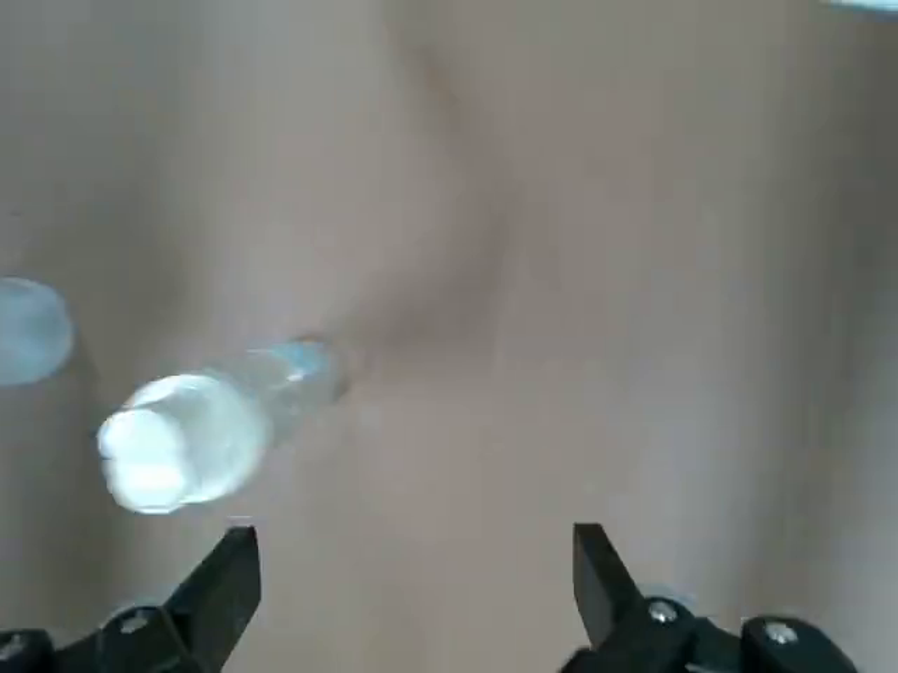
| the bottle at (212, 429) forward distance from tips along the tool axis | 10.5 centimetres |
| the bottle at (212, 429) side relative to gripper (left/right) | Left |
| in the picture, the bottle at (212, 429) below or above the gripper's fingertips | Above |
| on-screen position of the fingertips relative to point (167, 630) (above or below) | Above |
